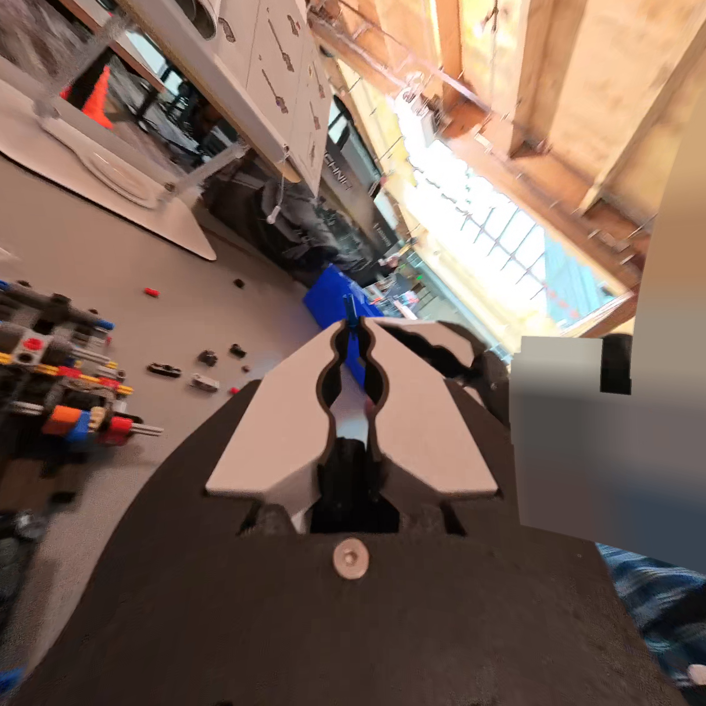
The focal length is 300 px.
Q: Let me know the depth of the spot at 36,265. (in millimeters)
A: About 197 millimeters.
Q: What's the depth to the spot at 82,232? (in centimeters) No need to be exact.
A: Close to 25 centimeters.
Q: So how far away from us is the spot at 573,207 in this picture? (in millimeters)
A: The spot at 573,207 sits about 3726 millimeters away.
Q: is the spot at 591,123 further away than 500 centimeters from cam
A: no
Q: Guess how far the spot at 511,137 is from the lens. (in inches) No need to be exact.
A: 147 inches.
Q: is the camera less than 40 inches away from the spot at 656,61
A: no
